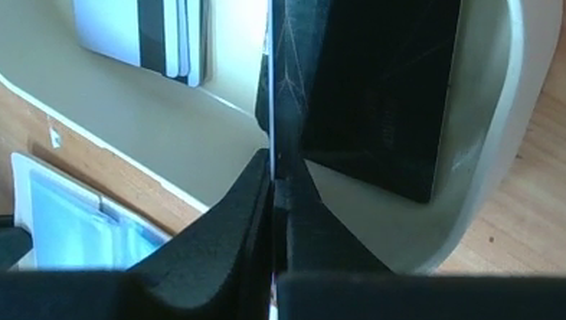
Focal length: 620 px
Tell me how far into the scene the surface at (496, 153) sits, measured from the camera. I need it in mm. 119 mm
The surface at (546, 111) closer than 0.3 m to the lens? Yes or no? yes
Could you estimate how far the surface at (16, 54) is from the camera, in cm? 21.7 cm
